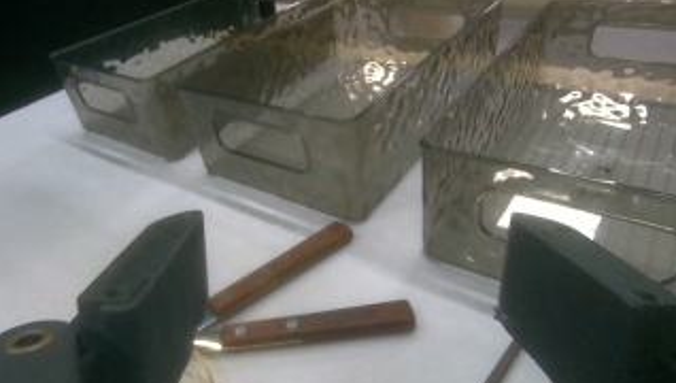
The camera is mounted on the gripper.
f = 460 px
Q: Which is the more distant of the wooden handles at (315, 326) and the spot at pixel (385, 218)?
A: The spot at pixel (385, 218)
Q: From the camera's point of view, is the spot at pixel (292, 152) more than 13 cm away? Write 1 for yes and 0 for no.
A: 1
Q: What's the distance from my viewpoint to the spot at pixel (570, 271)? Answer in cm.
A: About 7.6 cm
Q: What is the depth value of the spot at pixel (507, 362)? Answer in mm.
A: About 216 mm
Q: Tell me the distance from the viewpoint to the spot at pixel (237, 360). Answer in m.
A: About 0.227 m
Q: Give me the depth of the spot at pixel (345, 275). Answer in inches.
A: About 10.6 in
